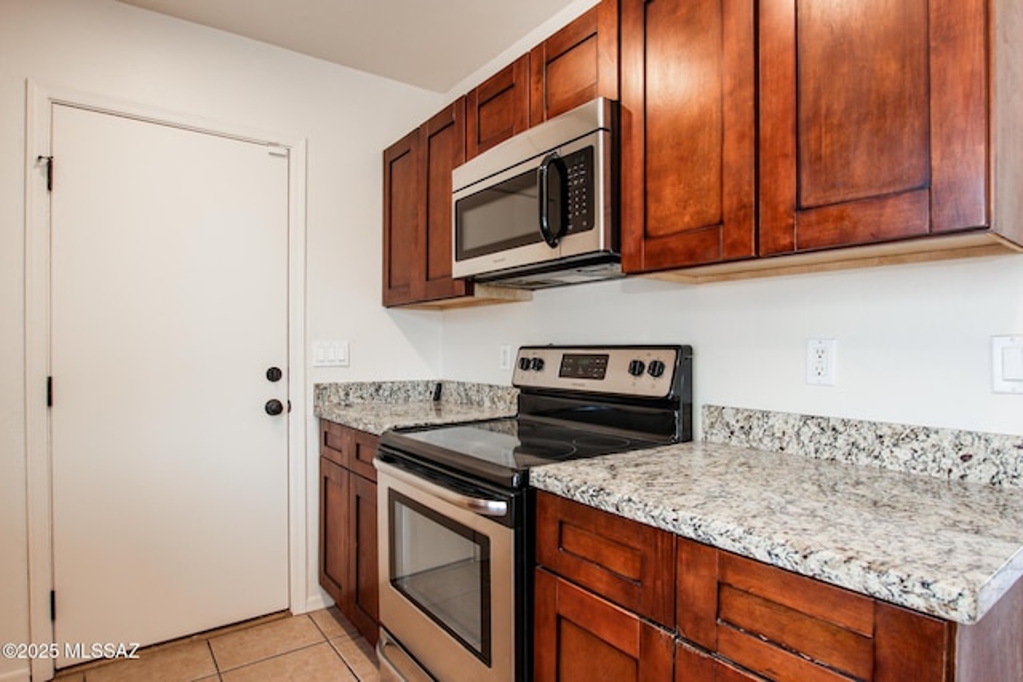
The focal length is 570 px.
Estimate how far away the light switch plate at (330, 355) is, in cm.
260.4
